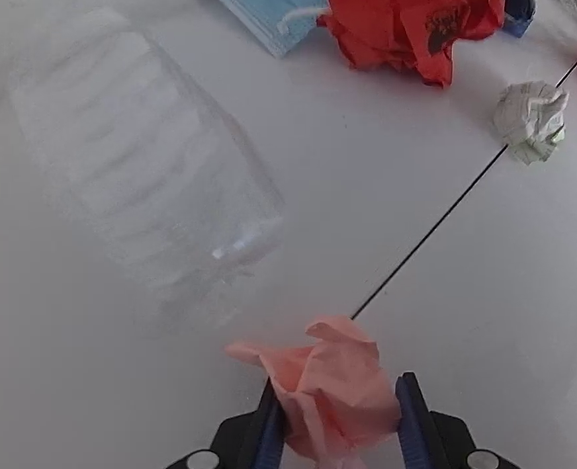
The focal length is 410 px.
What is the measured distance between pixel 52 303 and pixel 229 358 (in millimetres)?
78

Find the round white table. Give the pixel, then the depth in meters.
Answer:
[546, 323], 0.139 meters

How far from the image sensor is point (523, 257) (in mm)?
150

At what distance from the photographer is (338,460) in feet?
0.325

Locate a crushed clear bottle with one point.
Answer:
(136, 138)

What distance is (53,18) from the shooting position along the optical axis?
21.6cm

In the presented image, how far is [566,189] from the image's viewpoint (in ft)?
0.537

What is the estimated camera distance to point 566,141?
175mm

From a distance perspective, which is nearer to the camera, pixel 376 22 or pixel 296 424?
pixel 296 424

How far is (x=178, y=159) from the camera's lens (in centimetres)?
15.8

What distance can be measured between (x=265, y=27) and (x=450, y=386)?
18.5cm

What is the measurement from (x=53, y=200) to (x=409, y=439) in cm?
16.8

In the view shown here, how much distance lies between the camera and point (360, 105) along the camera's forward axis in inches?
6.99

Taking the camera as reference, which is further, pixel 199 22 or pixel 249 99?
pixel 199 22

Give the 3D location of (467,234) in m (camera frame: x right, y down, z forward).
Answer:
(0.072, -0.001, 0.154)

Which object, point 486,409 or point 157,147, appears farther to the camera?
point 157,147

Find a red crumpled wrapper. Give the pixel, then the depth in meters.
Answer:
(407, 19), 0.150 meters

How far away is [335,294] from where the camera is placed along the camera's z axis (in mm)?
145

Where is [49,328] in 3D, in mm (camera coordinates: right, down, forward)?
(-97, 33, 140)

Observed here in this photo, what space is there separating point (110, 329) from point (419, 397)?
0.363ft

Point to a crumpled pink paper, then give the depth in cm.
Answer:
(331, 389), 10.1 cm
